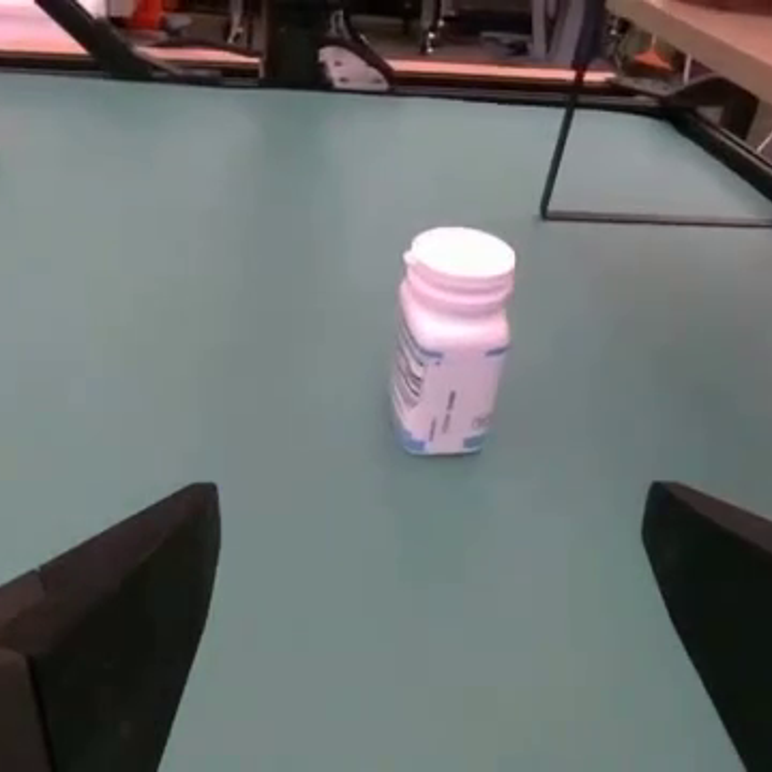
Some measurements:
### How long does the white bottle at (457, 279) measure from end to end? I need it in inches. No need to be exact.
4 in

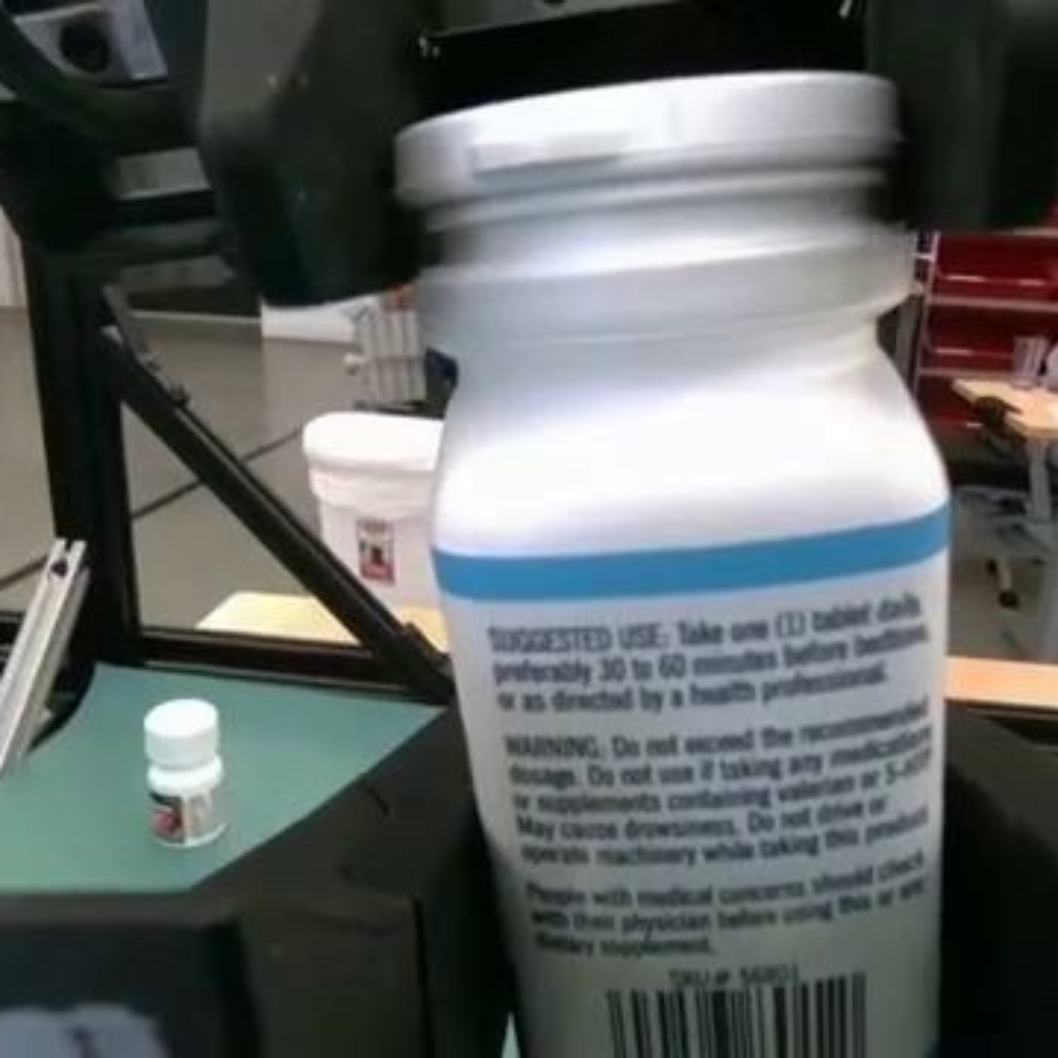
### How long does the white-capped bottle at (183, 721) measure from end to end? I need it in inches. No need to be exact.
3 in

